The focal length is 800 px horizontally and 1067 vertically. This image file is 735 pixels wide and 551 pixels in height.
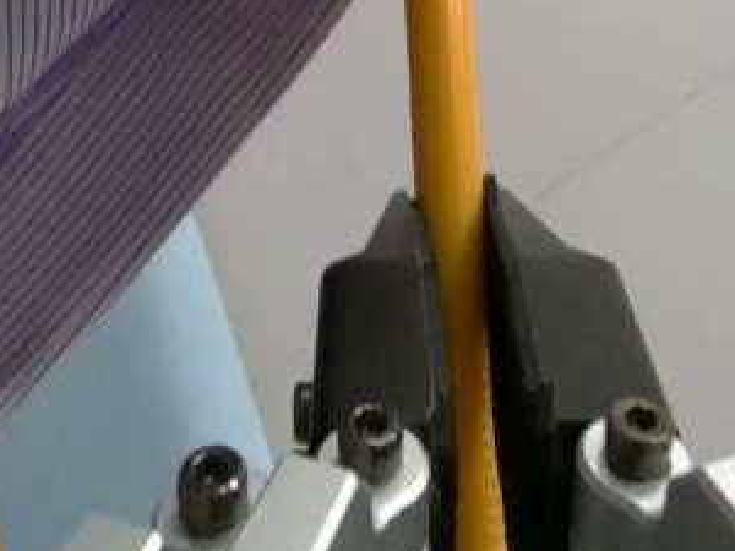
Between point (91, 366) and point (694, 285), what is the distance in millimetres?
437

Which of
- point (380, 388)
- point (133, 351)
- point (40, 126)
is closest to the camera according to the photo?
point (380, 388)

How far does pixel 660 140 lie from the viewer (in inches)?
24.14

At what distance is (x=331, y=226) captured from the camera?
2.165 ft

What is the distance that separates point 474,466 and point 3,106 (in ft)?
0.328

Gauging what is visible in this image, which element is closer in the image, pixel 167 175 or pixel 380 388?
pixel 380 388

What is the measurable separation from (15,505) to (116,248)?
1.344ft

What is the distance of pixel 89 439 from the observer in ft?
1.743

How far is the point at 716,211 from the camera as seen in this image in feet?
1.955

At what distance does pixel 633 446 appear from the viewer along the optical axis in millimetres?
88

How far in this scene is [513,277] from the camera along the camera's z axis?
111 millimetres

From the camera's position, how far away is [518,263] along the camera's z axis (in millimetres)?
113

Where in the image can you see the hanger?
(442,57)

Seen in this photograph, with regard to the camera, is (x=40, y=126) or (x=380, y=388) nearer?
(x=380, y=388)

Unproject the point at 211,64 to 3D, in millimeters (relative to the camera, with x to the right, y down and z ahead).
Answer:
(-32, -32, 162)

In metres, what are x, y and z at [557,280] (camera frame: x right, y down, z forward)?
(0.026, 0.000, 0.110)

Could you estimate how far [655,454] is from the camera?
0.088m
